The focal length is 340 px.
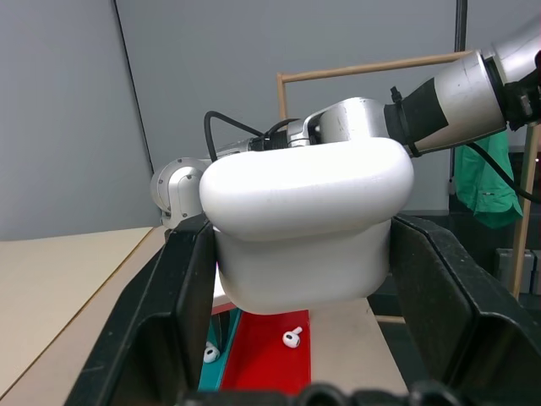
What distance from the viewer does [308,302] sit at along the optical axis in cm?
9.7

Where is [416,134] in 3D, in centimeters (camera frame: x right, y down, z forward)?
(12.1, -5.8, 27.7)

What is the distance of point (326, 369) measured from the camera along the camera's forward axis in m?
0.308

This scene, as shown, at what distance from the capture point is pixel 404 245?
0.086 metres

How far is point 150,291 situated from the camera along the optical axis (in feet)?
0.213

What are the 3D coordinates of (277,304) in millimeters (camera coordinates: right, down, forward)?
(2, 29, 97)

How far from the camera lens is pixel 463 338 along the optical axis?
6.1 centimetres

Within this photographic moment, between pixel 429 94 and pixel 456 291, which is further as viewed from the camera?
pixel 429 94

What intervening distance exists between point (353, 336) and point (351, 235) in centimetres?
29.4

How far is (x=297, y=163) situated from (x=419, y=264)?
0.036 meters

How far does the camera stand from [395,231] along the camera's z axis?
3.57 inches

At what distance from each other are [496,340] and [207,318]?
0.205 ft

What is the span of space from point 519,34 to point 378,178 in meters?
0.251

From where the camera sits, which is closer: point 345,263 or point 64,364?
point 345,263

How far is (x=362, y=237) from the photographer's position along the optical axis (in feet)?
0.292

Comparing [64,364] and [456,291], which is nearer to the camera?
[456,291]

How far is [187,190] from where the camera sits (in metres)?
0.305

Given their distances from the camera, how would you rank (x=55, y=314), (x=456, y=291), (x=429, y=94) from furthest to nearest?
1. (x=55, y=314)
2. (x=429, y=94)
3. (x=456, y=291)

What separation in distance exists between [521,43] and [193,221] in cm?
26.9

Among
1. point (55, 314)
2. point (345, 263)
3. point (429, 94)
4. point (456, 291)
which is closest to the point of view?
point (456, 291)

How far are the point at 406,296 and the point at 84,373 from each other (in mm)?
72

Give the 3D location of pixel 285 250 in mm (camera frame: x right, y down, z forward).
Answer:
(4, 13, 90)

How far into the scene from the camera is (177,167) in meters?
0.311
